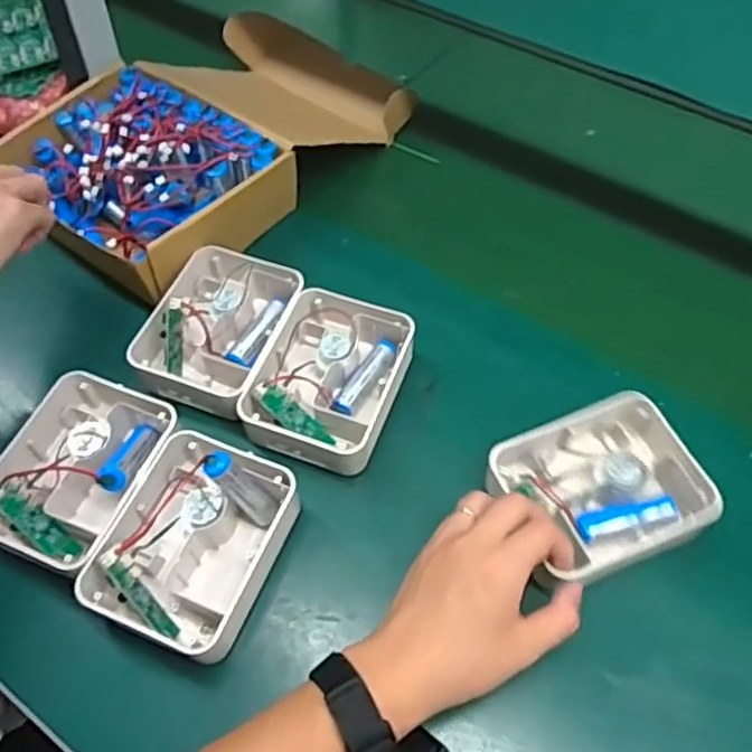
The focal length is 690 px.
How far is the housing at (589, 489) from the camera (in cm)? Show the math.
Opposite edges: (533, 576), (722, 495)
True size ≈ 13.9 cm
Size in pixels = √((722 − 533)² + (576 − 495)²) = 206 px
Depth = focal length × true size / size in pixels = 690 × 13.9 / 206 = 46.6 cm
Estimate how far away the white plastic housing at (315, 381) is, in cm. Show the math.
Opposite edges: (360, 301), (292, 458)
True size ≈ 13.2 cm
Size in pixels = √((360 − 292)² + (458 − 301)²) = 171 px
Depth = focal length × true size / size in pixels = 690 × 13.2 / 171 = 53.3 cm
